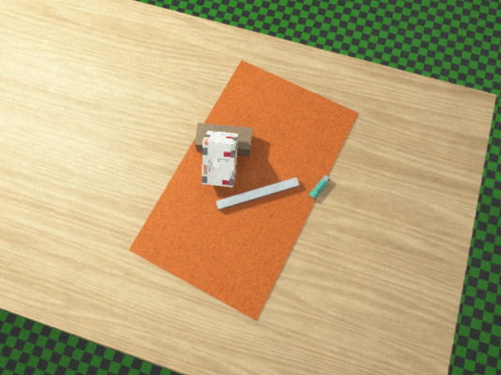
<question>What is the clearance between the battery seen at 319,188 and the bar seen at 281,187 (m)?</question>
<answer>0.024</answer>
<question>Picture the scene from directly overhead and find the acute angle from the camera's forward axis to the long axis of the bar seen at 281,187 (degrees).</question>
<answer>73</answer>
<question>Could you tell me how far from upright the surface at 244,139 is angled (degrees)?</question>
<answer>90</answer>
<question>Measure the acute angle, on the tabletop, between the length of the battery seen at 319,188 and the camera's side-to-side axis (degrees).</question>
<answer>50</answer>
